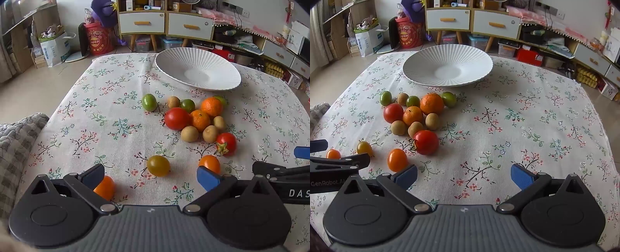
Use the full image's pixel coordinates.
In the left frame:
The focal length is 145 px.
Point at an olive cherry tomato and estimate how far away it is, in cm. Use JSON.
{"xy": [158, 165], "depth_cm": 17.7}
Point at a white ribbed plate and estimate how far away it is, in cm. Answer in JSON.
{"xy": [197, 66], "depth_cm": 34.3}
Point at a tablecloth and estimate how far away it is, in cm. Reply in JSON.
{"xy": [81, 108], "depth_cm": 27.3}
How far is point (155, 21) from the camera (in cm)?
86.8
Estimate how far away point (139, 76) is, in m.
0.326
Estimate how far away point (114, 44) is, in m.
1.175
